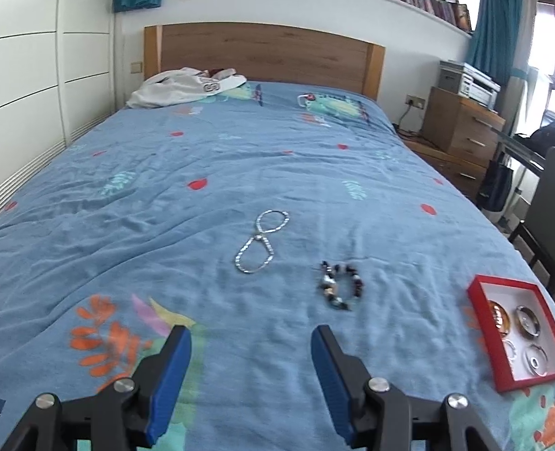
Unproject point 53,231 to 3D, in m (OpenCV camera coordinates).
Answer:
(-0.399, -0.002, 0.390)

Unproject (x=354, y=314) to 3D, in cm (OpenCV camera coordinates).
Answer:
(9.8, 10.9, 33.4)

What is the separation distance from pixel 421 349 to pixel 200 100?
1.327 meters

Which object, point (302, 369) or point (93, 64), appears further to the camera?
point (93, 64)

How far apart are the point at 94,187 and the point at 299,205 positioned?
0.435m

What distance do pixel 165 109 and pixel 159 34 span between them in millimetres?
798

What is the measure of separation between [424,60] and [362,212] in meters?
1.844

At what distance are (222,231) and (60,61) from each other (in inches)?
54.06

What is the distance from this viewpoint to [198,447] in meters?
0.185

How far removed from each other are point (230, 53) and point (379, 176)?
1354 millimetres

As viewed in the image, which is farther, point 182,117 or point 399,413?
point 182,117

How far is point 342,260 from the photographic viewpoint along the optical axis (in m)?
0.413

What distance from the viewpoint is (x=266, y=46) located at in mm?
1517

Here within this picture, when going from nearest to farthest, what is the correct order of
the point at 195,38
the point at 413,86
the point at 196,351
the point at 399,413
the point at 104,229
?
the point at 399,413 → the point at 196,351 → the point at 104,229 → the point at 195,38 → the point at 413,86

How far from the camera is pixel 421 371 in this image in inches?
10.72

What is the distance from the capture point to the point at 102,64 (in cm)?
135.9

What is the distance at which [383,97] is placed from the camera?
5.787 ft

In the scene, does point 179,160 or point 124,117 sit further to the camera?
point 124,117

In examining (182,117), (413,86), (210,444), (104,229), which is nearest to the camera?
(210,444)

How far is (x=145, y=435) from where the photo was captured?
5.2cm

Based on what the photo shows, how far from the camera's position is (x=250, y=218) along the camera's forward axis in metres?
0.469

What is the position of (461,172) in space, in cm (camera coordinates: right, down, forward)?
(130.4, -40.9, 166.6)

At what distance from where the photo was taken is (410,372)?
0.271 metres
